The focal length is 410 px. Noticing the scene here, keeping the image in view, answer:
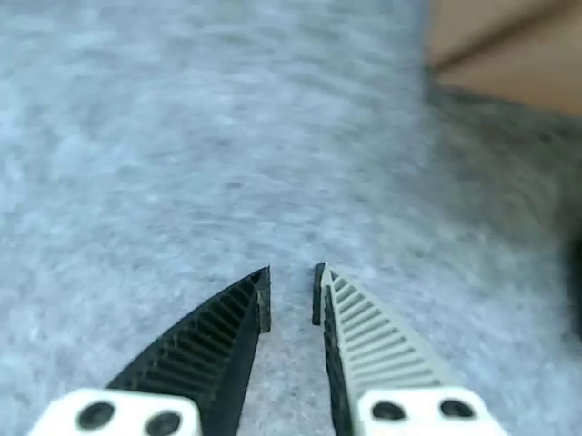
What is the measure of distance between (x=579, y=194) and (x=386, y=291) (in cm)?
6.0

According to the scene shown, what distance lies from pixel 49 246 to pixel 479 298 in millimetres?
125

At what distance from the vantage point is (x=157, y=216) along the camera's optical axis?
0.115 m

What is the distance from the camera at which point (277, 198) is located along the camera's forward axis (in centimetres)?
11.4

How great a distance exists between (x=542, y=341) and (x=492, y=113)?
6.9 centimetres

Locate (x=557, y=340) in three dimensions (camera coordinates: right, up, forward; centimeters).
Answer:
(8.0, -3.7, 12.3)

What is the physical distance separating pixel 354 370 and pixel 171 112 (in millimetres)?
79

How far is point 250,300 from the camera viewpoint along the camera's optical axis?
0.107 meters

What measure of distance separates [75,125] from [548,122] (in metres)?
0.127

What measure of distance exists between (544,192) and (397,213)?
0.040 metres

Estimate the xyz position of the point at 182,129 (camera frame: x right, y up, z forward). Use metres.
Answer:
(-0.029, 0.024, 0.111)

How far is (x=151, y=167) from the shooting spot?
112 mm

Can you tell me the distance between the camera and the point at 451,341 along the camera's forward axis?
123 millimetres

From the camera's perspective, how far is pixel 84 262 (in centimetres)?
11.8

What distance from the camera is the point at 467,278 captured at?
0.390 ft

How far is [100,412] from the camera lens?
0.237 feet

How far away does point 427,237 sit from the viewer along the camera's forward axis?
0.382ft

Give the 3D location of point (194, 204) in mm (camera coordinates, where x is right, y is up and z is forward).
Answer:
(-27, 4, 114)
